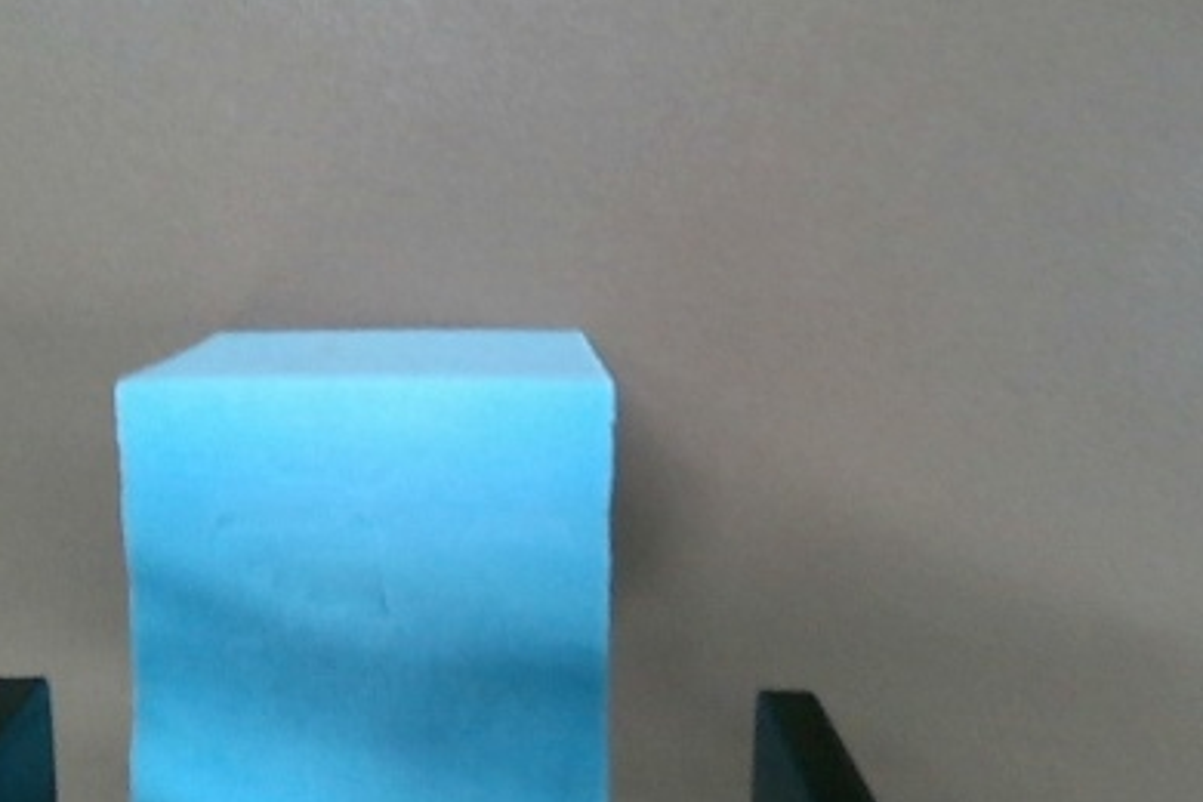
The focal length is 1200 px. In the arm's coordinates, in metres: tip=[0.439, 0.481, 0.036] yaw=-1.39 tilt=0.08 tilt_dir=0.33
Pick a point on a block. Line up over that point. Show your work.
Block: at (365, 587)
Where the gripper would land: (413, 710)
Gap right in the image ≈ -0.004 m
Gap up in the image ≈ 0.022 m
Image right, in the arm's axes = (cos(yaw), sin(yaw)) = (cos(-1.39), sin(-1.39)) = (0.180, -0.984)
Image up, in the arm's axes = (-sin(yaw), cos(yaw)) = (0.984, 0.180)
Move = gap right × image right + gap up × image up = -0.004 × (0.180, -0.984) + 0.022 × (0.984, 0.180) = (0.021, 0.008) m
Target = tip + move = (0.439, 0.481) + (0.021, 0.008) = (0.460, 0.489) m
Distance to move = √(0.021² + 0.008²) = 0.022 m
Lined up to begin with (within 0.02 m)? 0.022 ≥ 0.02, so no
